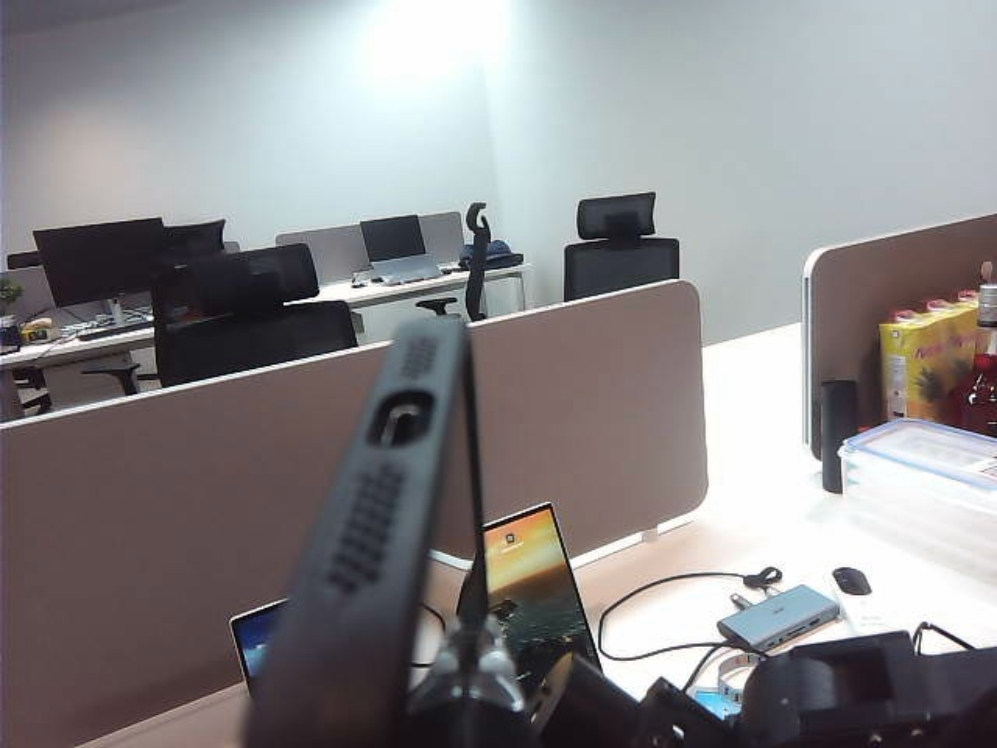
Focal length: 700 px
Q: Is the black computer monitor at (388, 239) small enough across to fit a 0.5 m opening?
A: yes
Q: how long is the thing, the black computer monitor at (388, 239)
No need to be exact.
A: 0.36 m
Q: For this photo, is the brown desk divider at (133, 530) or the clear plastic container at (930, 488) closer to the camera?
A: the brown desk divider
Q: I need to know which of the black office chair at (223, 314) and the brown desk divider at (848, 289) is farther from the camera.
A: the black office chair
